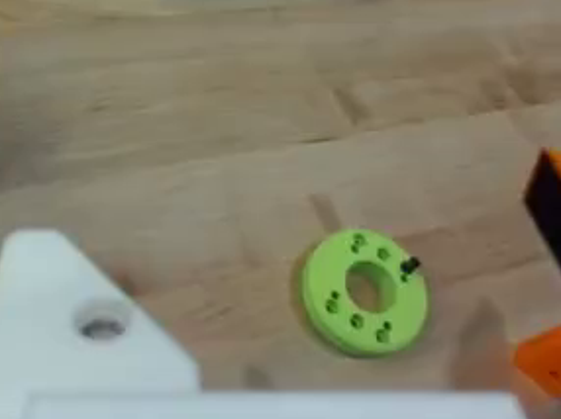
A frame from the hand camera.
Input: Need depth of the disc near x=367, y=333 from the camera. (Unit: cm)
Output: 47.2cm.
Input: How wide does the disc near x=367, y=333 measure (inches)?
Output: I'd estimate 3.6in.
